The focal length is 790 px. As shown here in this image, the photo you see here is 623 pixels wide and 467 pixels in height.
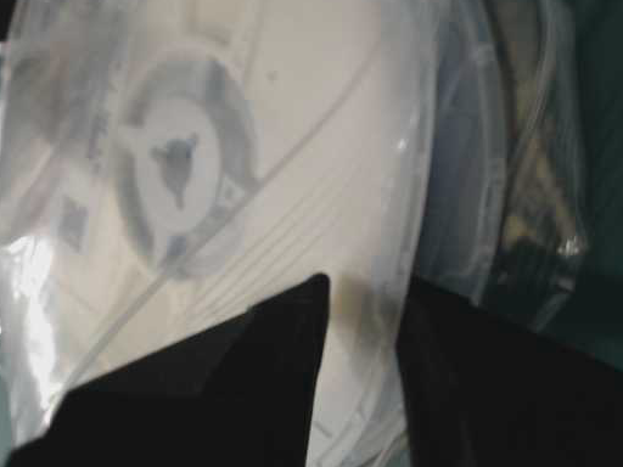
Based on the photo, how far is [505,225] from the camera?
0.162 meters

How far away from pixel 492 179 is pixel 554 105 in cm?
2.7

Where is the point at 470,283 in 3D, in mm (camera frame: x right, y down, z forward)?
(34, 11, 170)

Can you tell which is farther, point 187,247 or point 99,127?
point 99,127

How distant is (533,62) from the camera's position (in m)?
0.145

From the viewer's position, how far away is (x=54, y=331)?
0.241 m

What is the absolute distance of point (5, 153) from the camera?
0.841 ft

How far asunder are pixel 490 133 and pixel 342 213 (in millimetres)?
37

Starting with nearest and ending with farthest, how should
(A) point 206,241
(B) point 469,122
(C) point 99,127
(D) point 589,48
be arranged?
(D) point 589,48
(B) point 469,122
(A) point 206,241
(C) point 99,127

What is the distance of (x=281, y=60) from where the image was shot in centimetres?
18.3

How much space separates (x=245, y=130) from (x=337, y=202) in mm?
30

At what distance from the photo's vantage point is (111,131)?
0.710 ft

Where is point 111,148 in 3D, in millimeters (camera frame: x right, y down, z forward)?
(-54, -23, 217)

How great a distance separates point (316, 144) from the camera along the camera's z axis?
180mm

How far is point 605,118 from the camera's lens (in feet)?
0.456

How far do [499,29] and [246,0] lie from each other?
0.060 m

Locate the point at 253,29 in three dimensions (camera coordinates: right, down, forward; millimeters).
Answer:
(-13, -47, 187)

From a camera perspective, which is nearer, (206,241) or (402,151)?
(402,151)

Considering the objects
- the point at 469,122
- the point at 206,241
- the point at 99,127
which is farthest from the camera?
the point at 99,127

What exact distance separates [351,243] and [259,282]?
0.026m

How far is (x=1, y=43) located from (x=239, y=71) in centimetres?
12.4

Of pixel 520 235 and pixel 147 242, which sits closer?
pixel 520 235

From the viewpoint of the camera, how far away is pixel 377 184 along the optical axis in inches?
6.87
